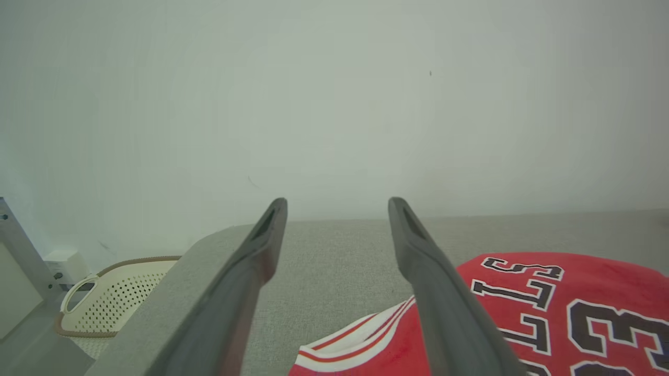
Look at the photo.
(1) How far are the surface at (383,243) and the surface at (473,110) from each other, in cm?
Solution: ~34.9 cm
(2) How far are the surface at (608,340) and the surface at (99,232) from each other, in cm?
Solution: ~93.5 cm
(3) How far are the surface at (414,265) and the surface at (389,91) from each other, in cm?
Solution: ~48.2 cm
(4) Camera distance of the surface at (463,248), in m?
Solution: ~0.347 m
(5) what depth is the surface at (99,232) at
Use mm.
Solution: ~635 mm
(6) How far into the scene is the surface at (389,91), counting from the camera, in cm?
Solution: ~49.5 cm
